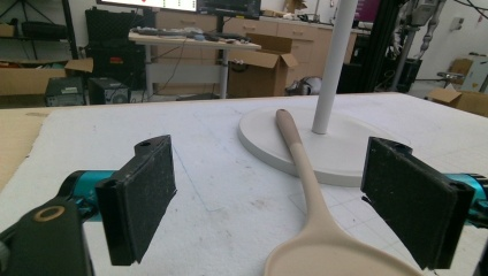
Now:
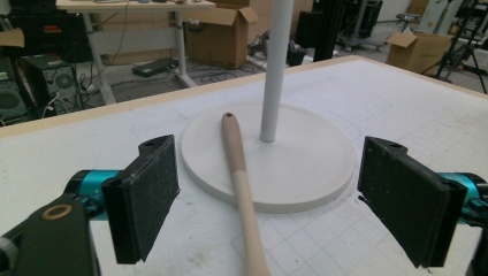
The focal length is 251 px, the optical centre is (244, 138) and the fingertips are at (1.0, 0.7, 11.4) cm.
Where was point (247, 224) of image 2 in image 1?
[309, 182]
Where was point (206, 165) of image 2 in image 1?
[264, 141]
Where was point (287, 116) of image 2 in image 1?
[336, 120]
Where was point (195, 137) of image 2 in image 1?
[251, 123]
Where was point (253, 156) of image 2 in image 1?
[306, 142]
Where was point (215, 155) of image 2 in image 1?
[271, 136]
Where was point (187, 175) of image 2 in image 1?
[243, 148]
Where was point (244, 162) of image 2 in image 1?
[300, 140]
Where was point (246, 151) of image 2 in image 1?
[300, 136]
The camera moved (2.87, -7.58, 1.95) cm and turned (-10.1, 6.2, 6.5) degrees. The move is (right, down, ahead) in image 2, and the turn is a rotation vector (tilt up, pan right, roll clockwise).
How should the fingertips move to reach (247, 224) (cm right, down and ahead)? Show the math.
Same point in image 1: (309, 182)
Lens distortion: small
Without the rotation = (309, 182) rotated by (10.1, -6.2, -6.5) degrees = (282, 131)
Parallax in y = 131 − 224 = -93 px
Pixels from centre = 131 − 138 = -7 px
Depth = (focal length × move down − pixels from centre × move ahead) / parallax = (251 × (-7.58) − (-7) × 1.95) / (-93) = (-1902.58 − (-13.65)) / (-93) = -1888.93 / (-93) = 20.3 cm
Right of the camera = (x − centre x) × depth / focal length = (247 − 244) × 20.3 / 251 = 0.2 cm
Down from the camera = (y − centre y) × depth / focal length = (224 − 138) × 20.3 / 251 = 7.0 cm
From the fingertips = (right, down, depth) − fingertips = (0.2, 7.0, 20.3) − (1.0, 0.7, 11.4) = (-0.8, 6.3, 8.9) cm
Would closing now pinch that exact spot? no
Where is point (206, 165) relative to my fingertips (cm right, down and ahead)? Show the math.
Same point in image 1: (264, 141)
Lens distortion: small
Without the rotation = (264, 141) rotated by (10.1, -6.2, -6.5) degrees = (235, 96)
Parallax in y = 96 − 165 = -69 px
Pixels from centre = 96 − 138 = -42 px
Depth = (focal length × move down − pixels from centre × move ahead) / parallax = (251 × (-7.58) − (-42) × 1.95) / (-69) = (-1902.58 − (-81.9)) / (-69) = -1820.68 / (-69) = 26.4 cm
Right of the camera = (x − centre x) × depth / focal length = (206 − 244) × 26.4 / 251 = -4.0 cm
Down from the camera = (y − centre y) × depth / focal length = (165 − 138) × 26.4 / 251 = 2.8 cm
From the fingertips = (right, down, depth) − fingertips = (-4.0, 2.8, 26.4) − (1.0, 0.7, 11.4) = (-5.0, 2.1, 15.0) cm
Would closing now pinch that exact spot? no
